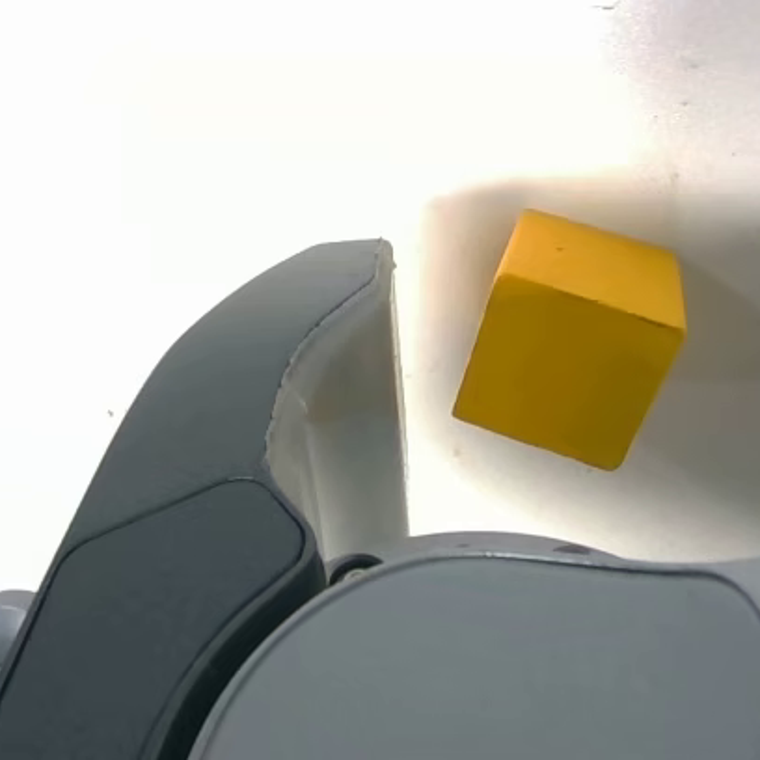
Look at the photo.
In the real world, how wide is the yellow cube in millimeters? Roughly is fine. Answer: Approx. 39 mm
